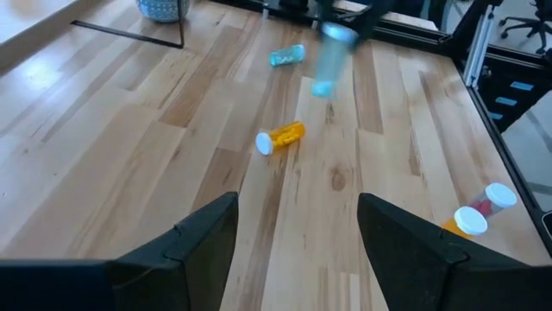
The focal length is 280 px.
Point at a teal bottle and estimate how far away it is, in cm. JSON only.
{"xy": [286, 55], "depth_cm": 47.8}
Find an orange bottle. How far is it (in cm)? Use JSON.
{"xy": [280, 137], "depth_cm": 34.9}
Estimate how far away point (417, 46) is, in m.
0.610
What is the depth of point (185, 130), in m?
0.352
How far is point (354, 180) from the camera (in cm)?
34.4
